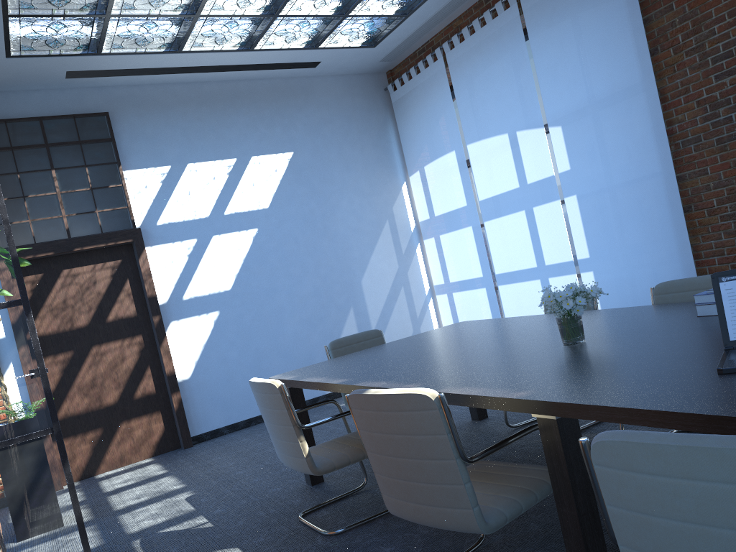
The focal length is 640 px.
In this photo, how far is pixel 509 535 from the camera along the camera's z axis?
3.04 m

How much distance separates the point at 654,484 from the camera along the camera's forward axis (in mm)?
1237

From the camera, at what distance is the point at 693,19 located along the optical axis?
4.89 meters

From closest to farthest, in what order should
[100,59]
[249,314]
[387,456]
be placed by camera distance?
[387,456], [100,59], [249,314]

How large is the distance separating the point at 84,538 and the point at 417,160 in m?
5.89

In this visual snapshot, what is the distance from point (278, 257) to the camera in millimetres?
7637

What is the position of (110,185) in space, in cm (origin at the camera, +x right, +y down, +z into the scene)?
(-274, -124, 677)

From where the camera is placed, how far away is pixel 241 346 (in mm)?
7343

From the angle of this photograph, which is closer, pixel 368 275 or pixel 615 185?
pixel 615 185

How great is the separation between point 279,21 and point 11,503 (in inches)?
190

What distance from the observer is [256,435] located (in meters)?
6.76

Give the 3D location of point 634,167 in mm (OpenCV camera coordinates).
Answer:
(2312, -1160, 5530)

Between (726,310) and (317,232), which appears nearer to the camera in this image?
(726,310)

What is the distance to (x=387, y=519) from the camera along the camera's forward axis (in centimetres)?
358

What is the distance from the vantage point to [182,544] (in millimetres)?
3938

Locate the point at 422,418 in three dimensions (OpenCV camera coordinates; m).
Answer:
(0.19, 0.42, 2.26)

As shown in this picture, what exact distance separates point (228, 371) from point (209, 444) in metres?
0.85

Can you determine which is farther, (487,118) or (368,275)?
(368,275)

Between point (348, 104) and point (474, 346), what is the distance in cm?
537

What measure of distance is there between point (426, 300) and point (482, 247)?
137 centimetres

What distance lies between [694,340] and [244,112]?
6.24 meters

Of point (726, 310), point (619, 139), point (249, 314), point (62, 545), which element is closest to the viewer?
point (726, 310)

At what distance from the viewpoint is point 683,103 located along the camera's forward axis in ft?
16.8
